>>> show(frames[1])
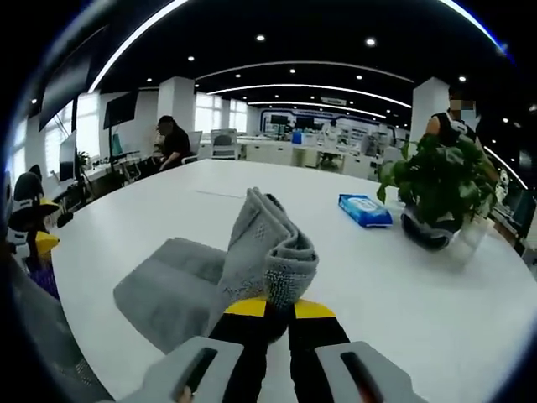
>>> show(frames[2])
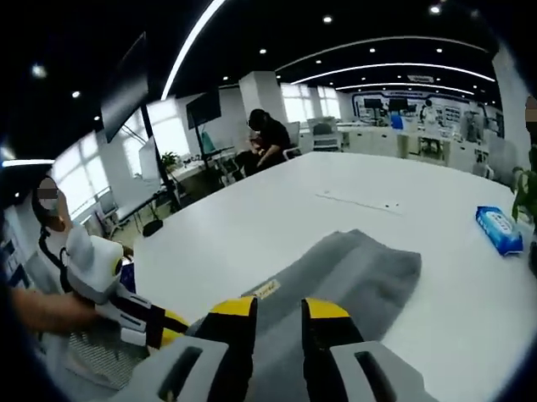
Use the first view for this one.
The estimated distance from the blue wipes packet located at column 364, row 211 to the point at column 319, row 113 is 5917 millimeters.
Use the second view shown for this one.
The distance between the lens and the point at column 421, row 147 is 2947 millimeters.
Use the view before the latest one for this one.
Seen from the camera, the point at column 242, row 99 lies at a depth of 5175 millimeters.
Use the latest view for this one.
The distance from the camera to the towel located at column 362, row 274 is 214 millimeters.
